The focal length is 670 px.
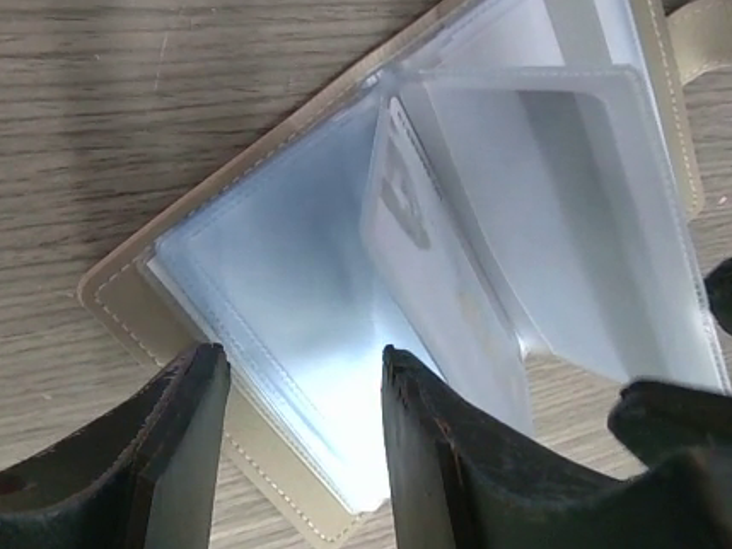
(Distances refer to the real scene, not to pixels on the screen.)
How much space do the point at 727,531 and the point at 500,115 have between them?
0.11 metres

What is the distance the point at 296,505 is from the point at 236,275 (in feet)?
0.25

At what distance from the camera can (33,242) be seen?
132 mm

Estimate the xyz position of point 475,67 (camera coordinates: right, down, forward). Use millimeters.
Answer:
(25, -48, 158)

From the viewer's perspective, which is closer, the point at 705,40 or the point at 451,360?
the point at 451,360

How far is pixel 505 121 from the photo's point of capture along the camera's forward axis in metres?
0.13

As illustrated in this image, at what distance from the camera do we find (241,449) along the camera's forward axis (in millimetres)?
173

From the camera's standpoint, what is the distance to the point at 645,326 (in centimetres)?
13.7

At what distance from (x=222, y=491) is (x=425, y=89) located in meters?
0.11

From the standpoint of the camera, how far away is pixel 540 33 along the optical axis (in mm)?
162

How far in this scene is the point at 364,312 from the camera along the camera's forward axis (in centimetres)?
15.9

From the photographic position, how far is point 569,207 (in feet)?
0.43

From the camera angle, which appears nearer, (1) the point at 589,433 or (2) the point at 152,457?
(2) the point at 152,457

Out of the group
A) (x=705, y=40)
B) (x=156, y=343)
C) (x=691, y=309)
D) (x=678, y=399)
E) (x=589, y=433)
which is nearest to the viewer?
(x=678, y=399)

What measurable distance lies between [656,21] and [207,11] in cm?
12.3

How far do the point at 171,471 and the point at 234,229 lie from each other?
7.1 centimetres

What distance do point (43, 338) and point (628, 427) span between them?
11.6cm

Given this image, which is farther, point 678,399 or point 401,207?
point 401,207

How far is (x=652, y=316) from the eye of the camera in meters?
0.13

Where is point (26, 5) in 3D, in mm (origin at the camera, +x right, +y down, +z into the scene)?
(-62, -49, 118)

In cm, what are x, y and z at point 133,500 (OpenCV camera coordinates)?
(-2.6, 2.5, 7.3)

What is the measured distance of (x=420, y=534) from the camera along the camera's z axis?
98 millimetres

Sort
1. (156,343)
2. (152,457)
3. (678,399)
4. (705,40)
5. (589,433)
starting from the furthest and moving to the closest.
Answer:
(589,433), (705,40), (156,343), (678,399), (152,457)
